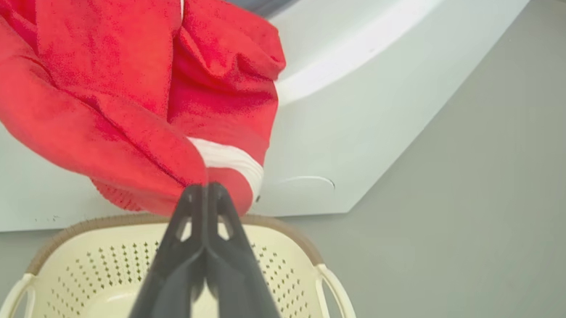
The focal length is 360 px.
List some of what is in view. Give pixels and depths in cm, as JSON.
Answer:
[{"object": "red garment", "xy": [112, 66], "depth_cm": 19.4}, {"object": "basket", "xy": [69, 261], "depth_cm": 35.0}]

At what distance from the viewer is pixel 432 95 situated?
384 millimetres

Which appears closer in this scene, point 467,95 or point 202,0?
point 202,0

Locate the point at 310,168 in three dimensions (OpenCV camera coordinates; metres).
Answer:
(0.031, 0.012, 0.447)

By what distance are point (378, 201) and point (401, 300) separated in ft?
0.560

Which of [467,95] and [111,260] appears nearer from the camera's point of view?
[111,260]

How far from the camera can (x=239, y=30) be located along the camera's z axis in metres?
0.235

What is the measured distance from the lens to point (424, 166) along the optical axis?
2.425 feet

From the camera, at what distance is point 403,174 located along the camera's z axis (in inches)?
28.05

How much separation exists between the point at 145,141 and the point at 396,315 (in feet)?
1.662

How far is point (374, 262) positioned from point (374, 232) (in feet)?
0.175

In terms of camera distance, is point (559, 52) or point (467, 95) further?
point (559, 52)

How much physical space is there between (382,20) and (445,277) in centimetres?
44.6

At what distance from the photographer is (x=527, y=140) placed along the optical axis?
0.861 meters

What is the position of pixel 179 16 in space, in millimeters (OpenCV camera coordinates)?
(-64, -89, 217)

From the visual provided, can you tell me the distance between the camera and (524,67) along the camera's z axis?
3.460 feet

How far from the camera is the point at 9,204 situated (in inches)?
14.77

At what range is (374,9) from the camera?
308 mm
